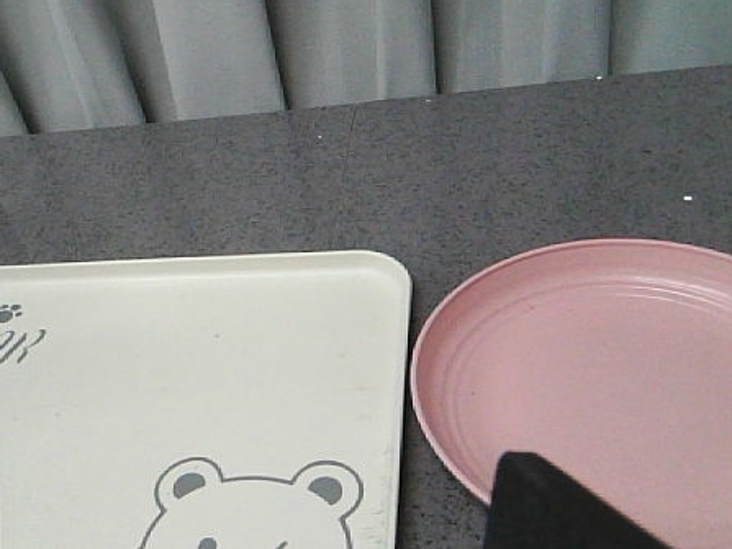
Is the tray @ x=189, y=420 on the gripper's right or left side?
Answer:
Left.
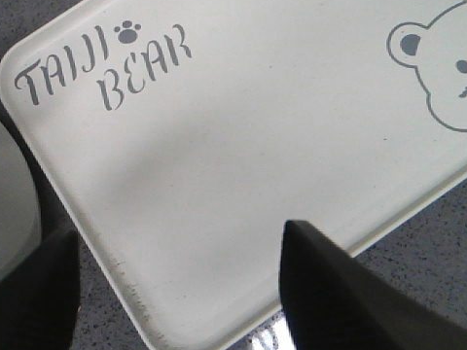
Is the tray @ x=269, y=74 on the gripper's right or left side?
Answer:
Right.
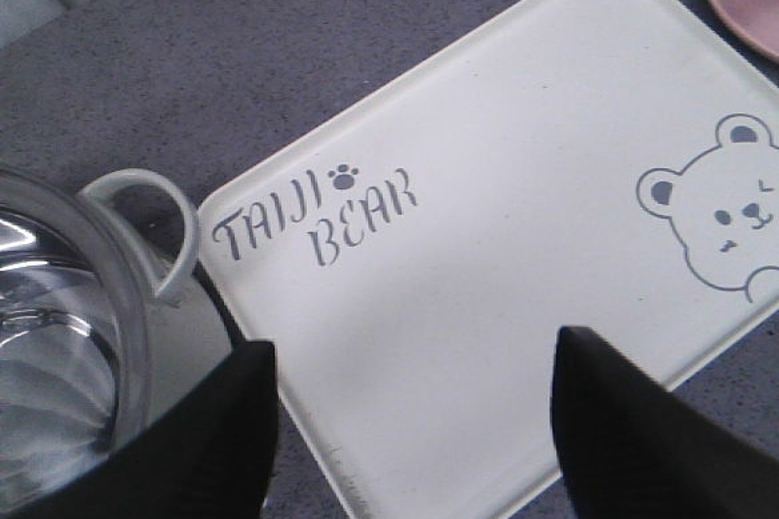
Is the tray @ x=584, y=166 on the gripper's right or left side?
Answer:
Right.
